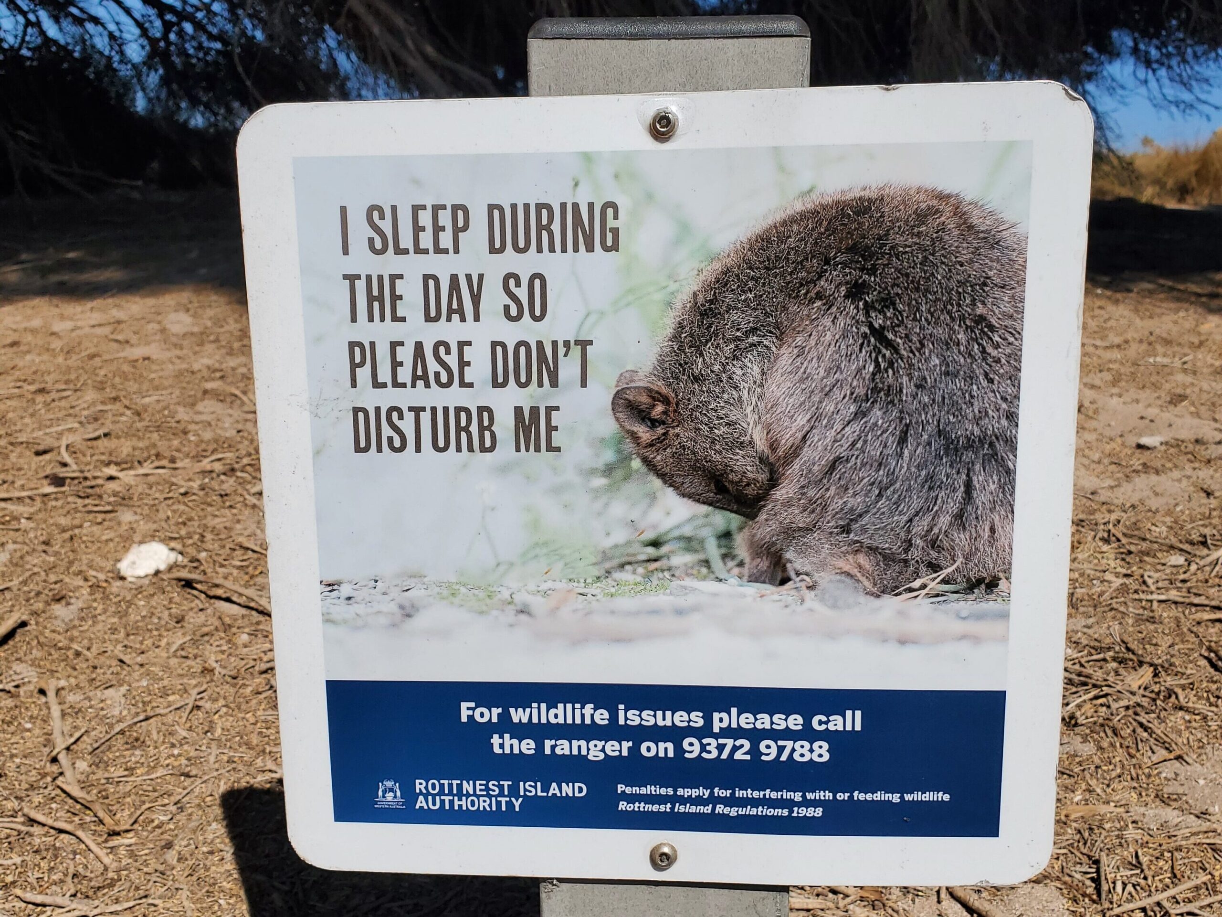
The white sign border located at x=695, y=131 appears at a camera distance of 460 mm.
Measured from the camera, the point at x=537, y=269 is 470 mm away.
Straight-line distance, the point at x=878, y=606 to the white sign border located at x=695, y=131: 181 mm.
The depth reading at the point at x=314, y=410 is 487 mm.
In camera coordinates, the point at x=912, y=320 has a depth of 483 mm.
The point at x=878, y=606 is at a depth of 481 mm.
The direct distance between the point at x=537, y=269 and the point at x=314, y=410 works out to 98 mm.
